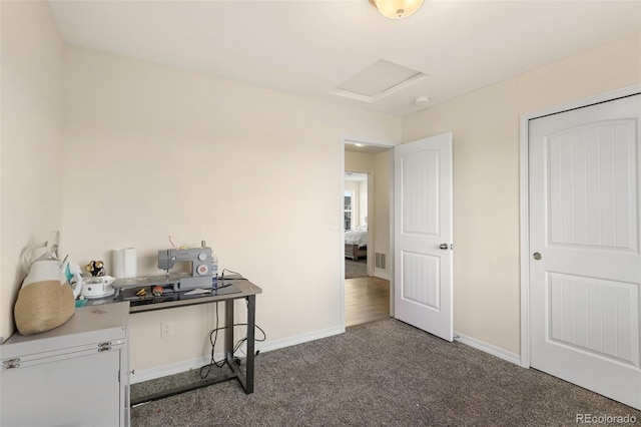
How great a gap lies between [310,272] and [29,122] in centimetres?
234

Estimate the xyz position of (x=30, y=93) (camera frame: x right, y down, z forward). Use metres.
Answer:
(-1.41, -0.58, 1.46)

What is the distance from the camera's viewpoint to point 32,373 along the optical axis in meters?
1.22

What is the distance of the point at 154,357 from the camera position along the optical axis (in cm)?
235

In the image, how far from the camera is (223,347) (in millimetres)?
2641

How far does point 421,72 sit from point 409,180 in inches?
46.3

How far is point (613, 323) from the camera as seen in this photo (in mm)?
2094

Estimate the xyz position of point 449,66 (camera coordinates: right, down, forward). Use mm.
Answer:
(1046, -1192, 2443)

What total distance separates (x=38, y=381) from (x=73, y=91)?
1895mm

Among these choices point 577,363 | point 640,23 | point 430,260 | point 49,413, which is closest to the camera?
point 49,413

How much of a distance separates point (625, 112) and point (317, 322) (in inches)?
117

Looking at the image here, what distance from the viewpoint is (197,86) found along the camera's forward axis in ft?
8.35

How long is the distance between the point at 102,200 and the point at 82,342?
4.06ft

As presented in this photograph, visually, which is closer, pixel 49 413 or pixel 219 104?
pixel 49 413

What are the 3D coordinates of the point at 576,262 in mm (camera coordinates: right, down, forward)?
(1925, 365, 2262)

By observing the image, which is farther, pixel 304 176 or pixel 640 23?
pixel 304 176

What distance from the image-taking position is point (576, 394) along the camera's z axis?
214cm

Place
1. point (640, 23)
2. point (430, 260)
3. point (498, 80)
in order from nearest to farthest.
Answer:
1. point (640, 23)
2. point (498, 80)
3. point (430, 260)

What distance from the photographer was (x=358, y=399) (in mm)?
2094

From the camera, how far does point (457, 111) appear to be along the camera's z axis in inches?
121

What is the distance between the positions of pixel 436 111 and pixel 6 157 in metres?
3.40

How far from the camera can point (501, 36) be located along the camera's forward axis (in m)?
2.02

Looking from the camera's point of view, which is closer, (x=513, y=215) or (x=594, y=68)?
(x=594, y=68)
